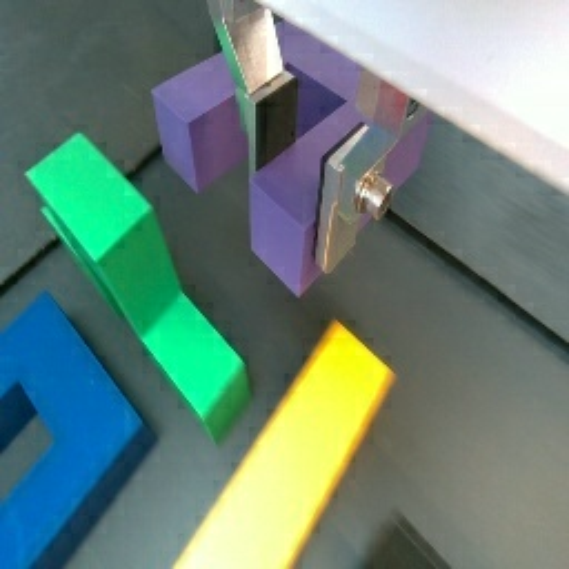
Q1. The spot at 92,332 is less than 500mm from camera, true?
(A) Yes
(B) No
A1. A

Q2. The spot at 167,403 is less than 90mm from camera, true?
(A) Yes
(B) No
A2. B

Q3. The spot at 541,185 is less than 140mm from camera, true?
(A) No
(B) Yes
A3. A

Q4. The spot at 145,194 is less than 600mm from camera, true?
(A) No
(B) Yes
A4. B

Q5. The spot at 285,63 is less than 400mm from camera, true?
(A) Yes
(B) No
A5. A

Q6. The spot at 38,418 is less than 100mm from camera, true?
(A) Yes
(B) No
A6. B

